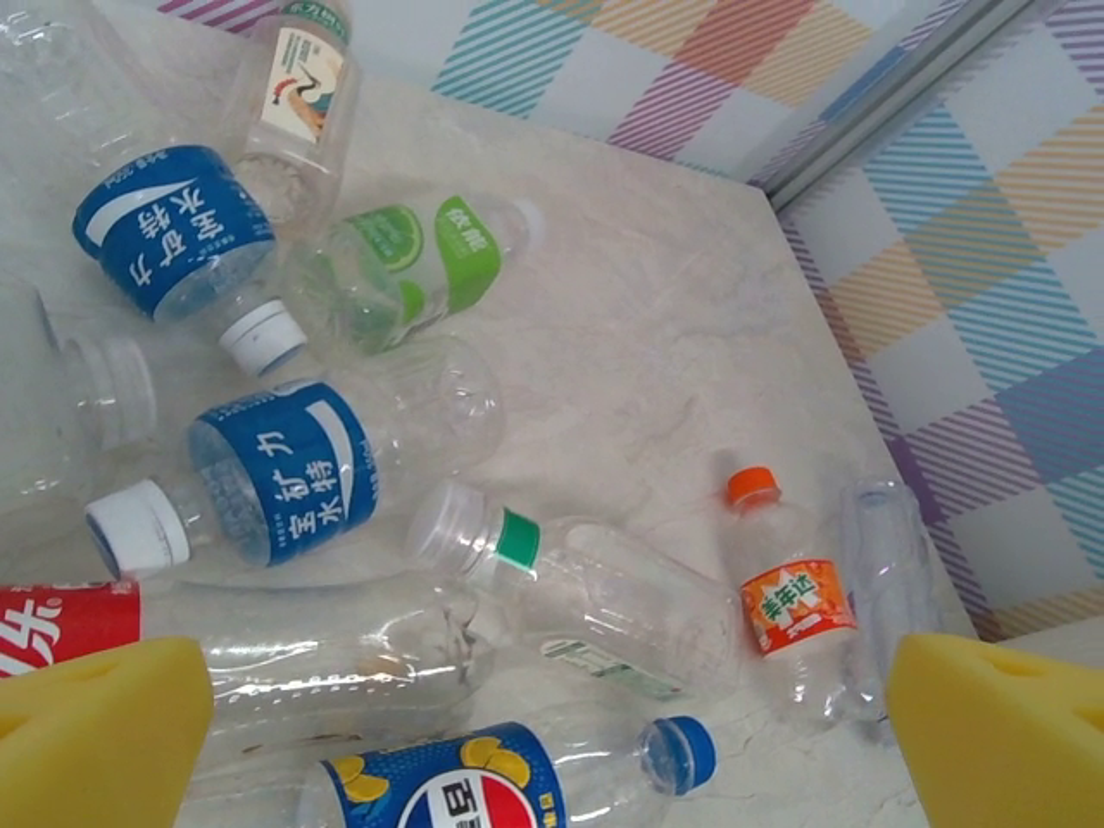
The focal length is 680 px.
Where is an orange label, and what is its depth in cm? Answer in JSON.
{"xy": [796, 602], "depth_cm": 37.7}
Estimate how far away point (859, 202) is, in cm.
69.4
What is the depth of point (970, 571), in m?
0.625
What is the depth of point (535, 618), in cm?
29.9
